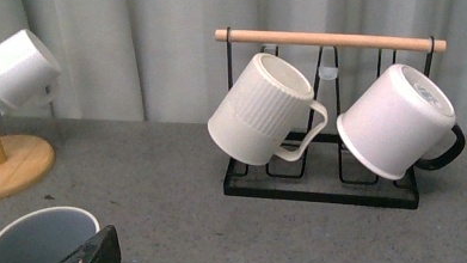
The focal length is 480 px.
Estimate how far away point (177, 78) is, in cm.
67.8
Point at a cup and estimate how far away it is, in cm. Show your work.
Position in the image: (270, 96)
Endpoints: (237, 160), (301, 75)
Apparent span = sqrt((301 - 237)**2 + (160 - 75)**2) = 106 px
Real span ~ 11.4 cm
Distance = focal length * real span / apparent span = 480 * 11.4 / 106 = 51.6 cm
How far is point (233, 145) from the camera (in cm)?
50.0
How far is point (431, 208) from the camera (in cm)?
54.0
